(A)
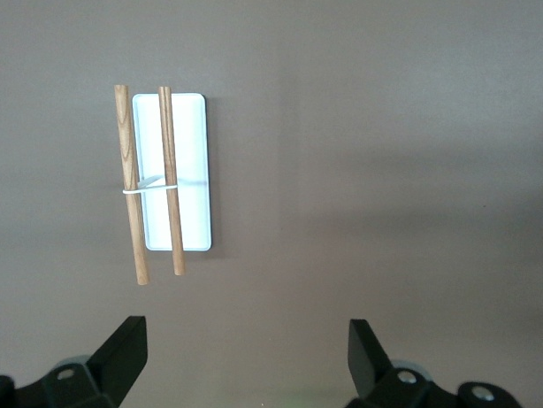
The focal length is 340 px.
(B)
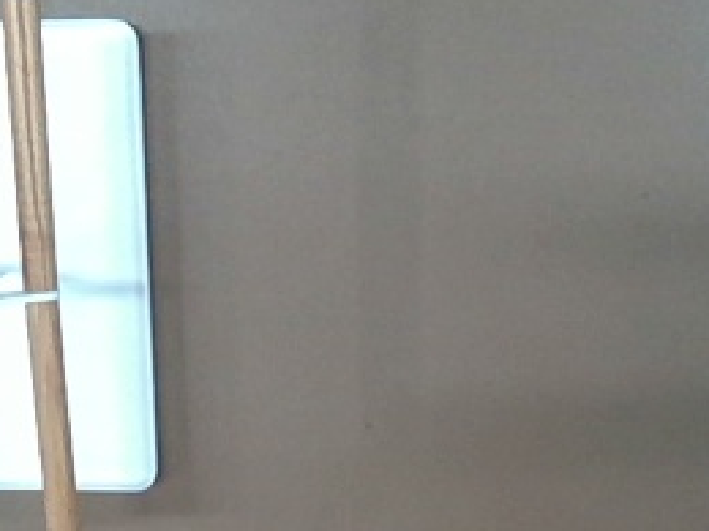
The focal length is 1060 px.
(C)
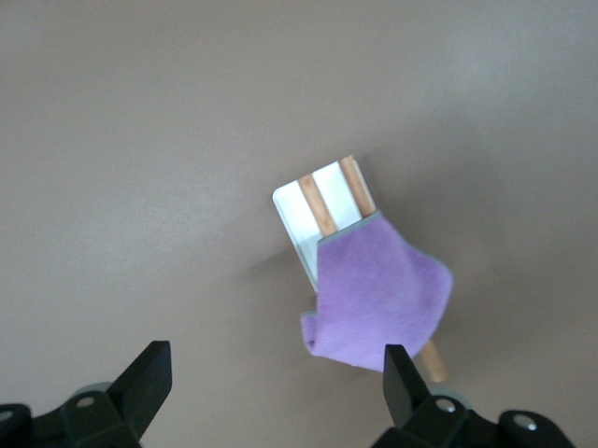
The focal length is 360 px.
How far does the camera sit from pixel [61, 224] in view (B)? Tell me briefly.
53.5 cm.

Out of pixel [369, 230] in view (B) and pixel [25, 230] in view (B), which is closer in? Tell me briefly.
It looks like pixel [25, 230] in view (B) is nearer.

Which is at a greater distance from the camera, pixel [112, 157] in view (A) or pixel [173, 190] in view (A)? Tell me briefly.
Pixel [112, 157] in view (A), it's more distant.

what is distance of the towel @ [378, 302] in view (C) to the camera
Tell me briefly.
Depth: 31.1 cm.

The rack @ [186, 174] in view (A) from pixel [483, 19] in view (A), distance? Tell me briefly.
46.8 cm

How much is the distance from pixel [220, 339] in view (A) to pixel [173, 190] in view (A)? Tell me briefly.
About 30.0 cm apart.

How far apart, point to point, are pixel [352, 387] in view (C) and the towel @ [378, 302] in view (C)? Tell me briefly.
Somewhere around 20.6 cm.

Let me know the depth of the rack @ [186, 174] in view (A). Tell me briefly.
52.1 cm from the camera.

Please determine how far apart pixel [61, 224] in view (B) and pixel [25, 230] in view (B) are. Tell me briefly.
About 9.9 cm, straight-line.

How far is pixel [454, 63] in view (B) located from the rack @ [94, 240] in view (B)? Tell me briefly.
Approximately 19.9 cm.

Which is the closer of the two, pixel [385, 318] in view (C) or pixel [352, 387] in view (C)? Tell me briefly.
Pixel [385, 318] in view (C) is closer to the camera.

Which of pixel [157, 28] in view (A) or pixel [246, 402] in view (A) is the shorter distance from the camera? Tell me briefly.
Should be pixel [157, 28] in view (A).

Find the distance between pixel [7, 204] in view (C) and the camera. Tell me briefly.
Roughly 42.0 cm from the viewpoint.

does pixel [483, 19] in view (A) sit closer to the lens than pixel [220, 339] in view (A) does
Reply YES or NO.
YES

